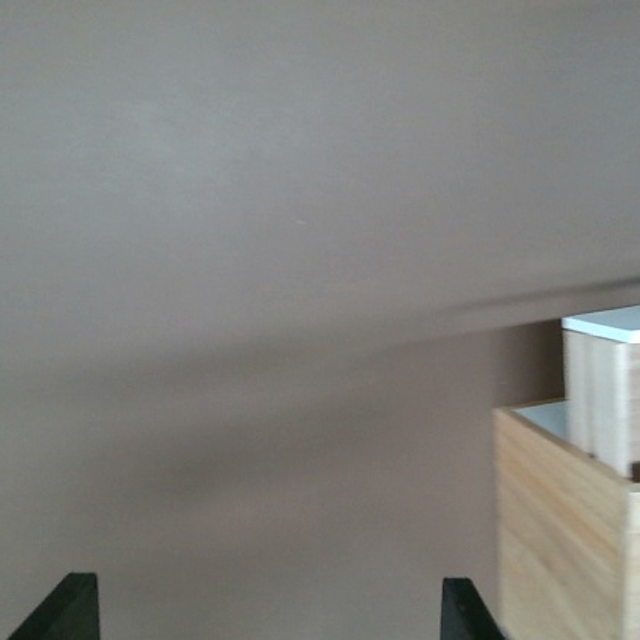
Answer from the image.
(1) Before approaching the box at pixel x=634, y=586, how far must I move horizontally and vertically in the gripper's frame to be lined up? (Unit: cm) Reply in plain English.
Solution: The sideways and vertical offset from the gripper's axis to the box at pixel x=634, y=586 is 23.9 centimeters right and 11.2 centimeters down.
